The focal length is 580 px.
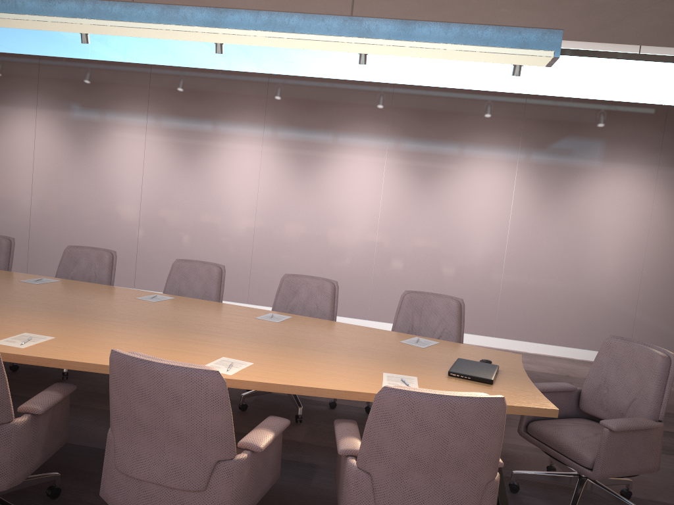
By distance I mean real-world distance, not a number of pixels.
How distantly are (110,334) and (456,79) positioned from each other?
558cm

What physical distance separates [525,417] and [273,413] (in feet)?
5.80

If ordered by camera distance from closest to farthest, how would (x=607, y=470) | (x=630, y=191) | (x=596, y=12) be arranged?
1. (x=607, y=470)
2. (x=596, y=12)
3. (x=630, y=191)

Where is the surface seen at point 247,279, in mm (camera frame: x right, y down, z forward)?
(-1152, 350, 7482)

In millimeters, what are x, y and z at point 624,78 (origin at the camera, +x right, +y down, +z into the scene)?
(3432, -2075, 6958)

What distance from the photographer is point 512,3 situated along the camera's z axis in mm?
4149

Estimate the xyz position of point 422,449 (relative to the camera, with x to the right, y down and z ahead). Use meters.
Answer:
(0.31, 0.70, 2.09)

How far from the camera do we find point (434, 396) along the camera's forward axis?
6.66 feet

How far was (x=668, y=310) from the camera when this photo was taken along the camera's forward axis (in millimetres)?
6775

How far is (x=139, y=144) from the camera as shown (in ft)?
24.8

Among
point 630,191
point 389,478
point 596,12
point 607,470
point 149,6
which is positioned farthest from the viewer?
point 630,191

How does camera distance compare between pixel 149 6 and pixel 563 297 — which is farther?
pixel 563 297

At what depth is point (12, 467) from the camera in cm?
228

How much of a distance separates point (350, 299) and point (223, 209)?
1986 mm

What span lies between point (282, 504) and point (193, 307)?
1515mm

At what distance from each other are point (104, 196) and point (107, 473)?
6.04m

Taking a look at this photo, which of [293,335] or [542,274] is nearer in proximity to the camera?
[293,335]

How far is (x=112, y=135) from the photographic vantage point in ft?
24.9

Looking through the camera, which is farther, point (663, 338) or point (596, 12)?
point (663, 338)

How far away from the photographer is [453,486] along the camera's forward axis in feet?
7.00

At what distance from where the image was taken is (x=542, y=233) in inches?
272

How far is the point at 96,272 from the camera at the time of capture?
489cm

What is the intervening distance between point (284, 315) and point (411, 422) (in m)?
2.06
